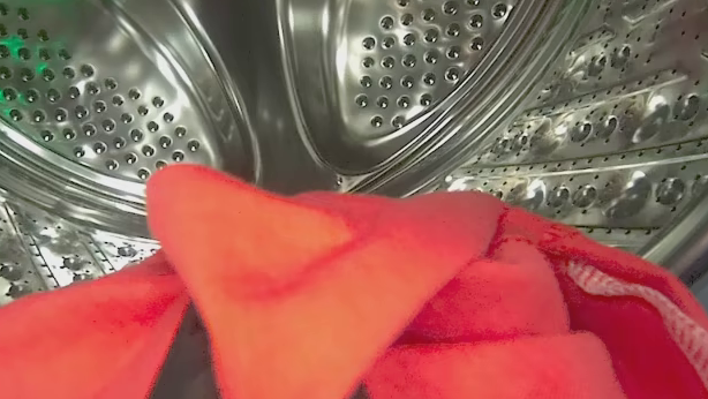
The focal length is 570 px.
Depth of the spot at column 385, row 68 from the viewer? [cm] Number only. 41.1
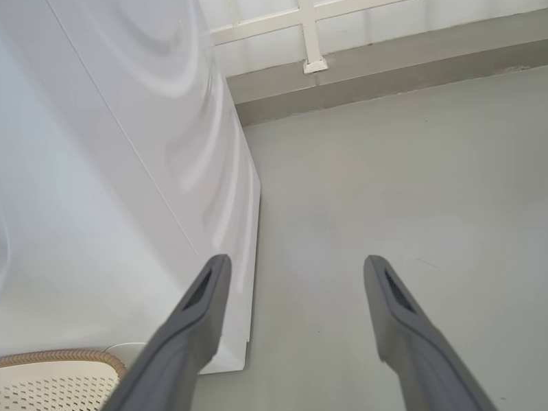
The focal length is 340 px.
Depth of the white railing at column 315, row 19 from the viewer? [cm] Number only. 99.9
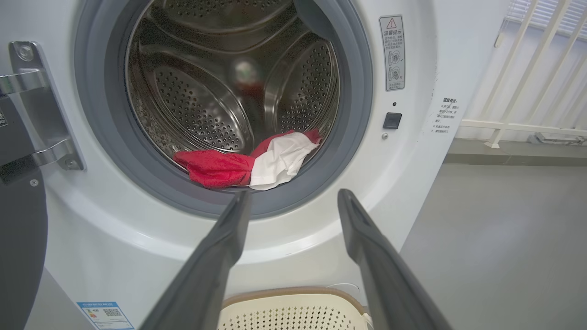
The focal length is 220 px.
Depth of the spot at column 259, row 23 from the viewer? [cm] Number only. 50.1
